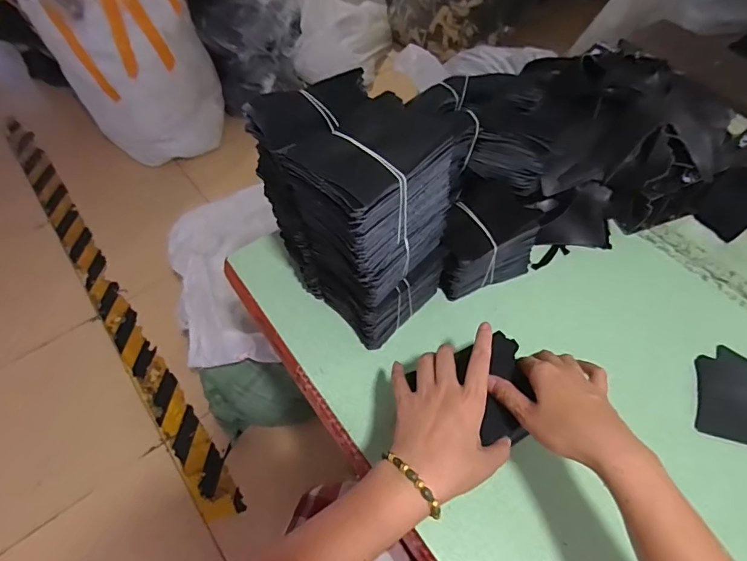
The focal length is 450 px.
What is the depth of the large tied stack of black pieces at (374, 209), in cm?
50.8
